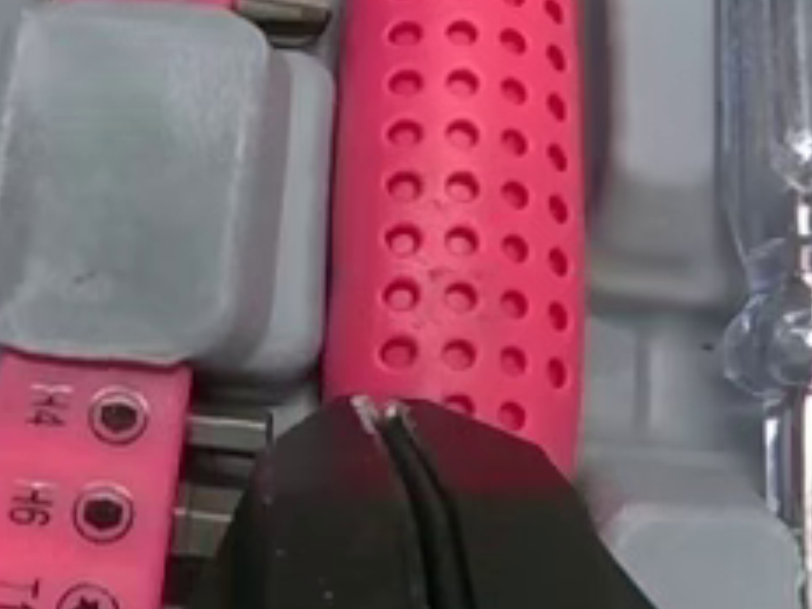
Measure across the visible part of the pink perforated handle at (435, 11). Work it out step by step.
Physical size ≈ 2.0 cm
Endpoints: (349, 8), (576, 18)
Size in the image = sqrt((576 - 349)^2 + (18 - 8)^2) = 227 px
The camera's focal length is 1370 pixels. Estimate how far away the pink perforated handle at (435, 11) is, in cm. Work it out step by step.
Depth = focal length * physical size / size in the image = 1370 * 2.0 / 227 = 12.1 cm
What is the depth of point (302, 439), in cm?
9.2
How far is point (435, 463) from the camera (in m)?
0.08
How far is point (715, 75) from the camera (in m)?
0.13
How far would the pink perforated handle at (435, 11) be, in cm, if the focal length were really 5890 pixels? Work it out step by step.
Depth = focal length * physical size / size in the image = 5890 * 2.0 / 227 = 51.9 cm
